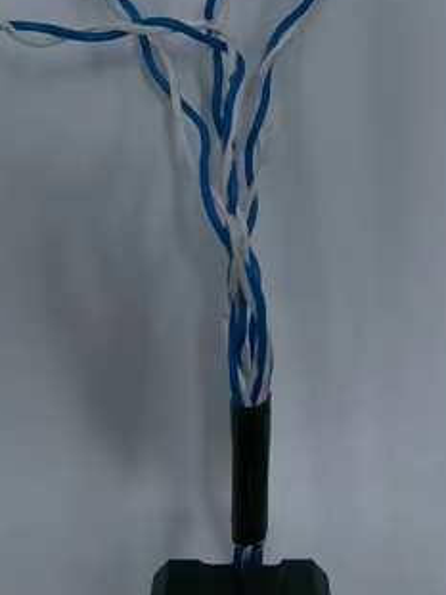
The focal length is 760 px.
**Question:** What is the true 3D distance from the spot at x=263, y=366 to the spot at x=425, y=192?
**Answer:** around 1.4 inches

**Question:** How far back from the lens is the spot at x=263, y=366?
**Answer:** around 4.5 inches

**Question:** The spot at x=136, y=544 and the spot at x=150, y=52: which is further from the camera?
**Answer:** the spot at x=136, y=544

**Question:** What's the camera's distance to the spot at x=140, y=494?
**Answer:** around 4.9 inches

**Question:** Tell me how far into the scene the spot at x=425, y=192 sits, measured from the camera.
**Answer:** around 4.3 inches

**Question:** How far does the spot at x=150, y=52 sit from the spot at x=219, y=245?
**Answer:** around 1.2 inches

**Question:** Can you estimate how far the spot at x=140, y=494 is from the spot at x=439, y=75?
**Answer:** around 3.1 inches

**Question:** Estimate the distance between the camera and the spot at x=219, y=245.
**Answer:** around 4.4 inches

